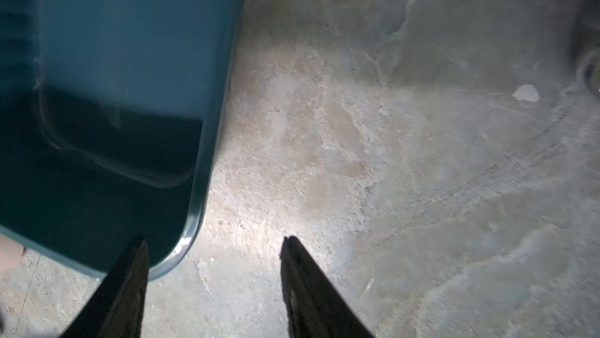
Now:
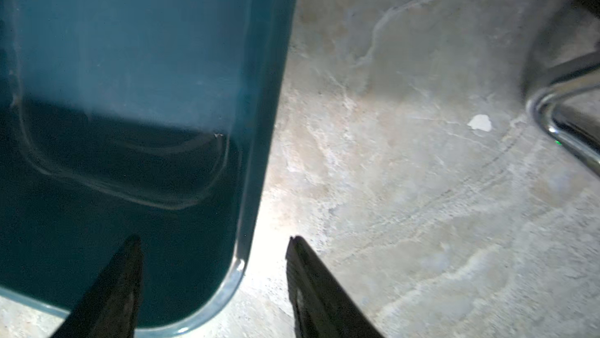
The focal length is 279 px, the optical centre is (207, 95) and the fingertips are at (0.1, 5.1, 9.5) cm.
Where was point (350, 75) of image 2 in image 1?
[384, 50]
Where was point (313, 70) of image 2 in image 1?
[346, 47]
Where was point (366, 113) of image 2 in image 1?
[401, 88]
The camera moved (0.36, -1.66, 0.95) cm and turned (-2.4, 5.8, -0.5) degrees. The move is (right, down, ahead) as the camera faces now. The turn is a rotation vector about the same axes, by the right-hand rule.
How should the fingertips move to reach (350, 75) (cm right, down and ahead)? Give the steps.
In image 1: (384, 50)
Lens distortion: small
With the camera's turn undone = (384, 50) rotated by (2.4, -5.8, 0.5) degrees = (348, 42)
Disparity in y = 42 - 75 = -33 px
Pixels from centre = 42 - 95 = -53 px
Depth = (focal length * move down - pixels from centre * move ahead) / disparity = (279 * (-1.66) - (-53) * 0.95) / (-33) = (-463.14 - (-50.35)) / (-33) = -412.79 / (-33) = 12.5 cm
Right of the camera = (x - centre x) * depth / focal length = (350 - 207) * 12.5 / 279 = 6.4 cm
Down from the camera = (y - centre y) * depth / focal length = (75 - 95) * 12.5 / 279 = -0.9 cm
From the fingertips = (right, down, depth) - fingertips = (6.4, -0.9, 12.5) - (0.1, 5.1, 9.5) = (6.3, -6.0, 3.0) cm
Is that point where the fingertips would close? no
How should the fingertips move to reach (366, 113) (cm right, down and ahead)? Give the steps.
In image 1: (401, 88)
Lens distortion: small
With the camera's turn undone = (401, 88) rotated by (2.4, -5.8, 0.5) degrees = (362, 79)
Disparity in y = 79 - 113 = -34 px
Pixels from centre = 79 - 95 = -16 px
Depth = (focal length * move down - pixels from centre * move ahead) / disparity = (279 * (-1.66) - (-16) * 0.95) / (-34) = (-463.14 - (-15.2)) / (-34) = -447.94 / (-34) = 13.2 cm
Right of the camera = (x - centre x) * depth / focal length = (366 - 207) * 13.2 / 279 = 7.5 cm
Down from the camera = (y - centre y) * depth / focal length = (113 - 95) * 13.2 / 279 = 0.9 cm
From the fingertips = (right, down, depth) - fingertips = (7.5, 0.9, 13.2) - (0.1, 5.1, 9.5) = (7.4, -4.2, 3.7) cm
Is that point where the fingertips would close? no
